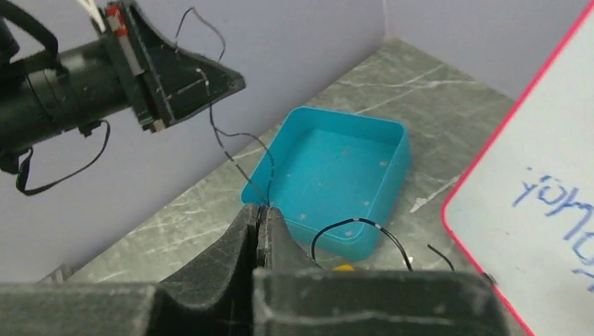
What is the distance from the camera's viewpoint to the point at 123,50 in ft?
0.909

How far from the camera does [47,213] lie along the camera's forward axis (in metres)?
0.575

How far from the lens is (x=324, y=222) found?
0.549 m

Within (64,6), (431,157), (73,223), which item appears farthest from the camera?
(73,223)

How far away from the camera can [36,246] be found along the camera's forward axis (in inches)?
23.59

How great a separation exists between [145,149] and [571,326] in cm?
55.6

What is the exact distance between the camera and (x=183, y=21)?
52.3 cm

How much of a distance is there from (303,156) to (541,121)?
333mm

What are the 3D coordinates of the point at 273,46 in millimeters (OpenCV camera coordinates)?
(-37, -191, 626)

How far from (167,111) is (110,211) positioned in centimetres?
39.4

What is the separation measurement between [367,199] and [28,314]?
1.743 feet

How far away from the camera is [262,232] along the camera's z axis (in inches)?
4.30

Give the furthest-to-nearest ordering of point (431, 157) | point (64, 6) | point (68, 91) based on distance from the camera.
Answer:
point (431, 157)
point (64, 6)
point (68, 91)

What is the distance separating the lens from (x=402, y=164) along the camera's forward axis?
0.535 meters

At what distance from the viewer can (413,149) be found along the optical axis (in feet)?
1.884

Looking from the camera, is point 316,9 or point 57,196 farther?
point 316,9

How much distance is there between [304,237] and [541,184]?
27.5cm

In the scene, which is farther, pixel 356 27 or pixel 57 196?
pixel 356 27

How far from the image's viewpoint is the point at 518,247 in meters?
0.393

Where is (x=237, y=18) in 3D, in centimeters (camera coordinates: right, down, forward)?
(-8.6, -21.3, 56.5)

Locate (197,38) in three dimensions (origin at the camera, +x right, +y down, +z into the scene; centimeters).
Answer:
(-13.9, -18.1, 54.9)

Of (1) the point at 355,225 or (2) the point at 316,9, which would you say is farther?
(2) the point at 316,9

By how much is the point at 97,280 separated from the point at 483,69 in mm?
672
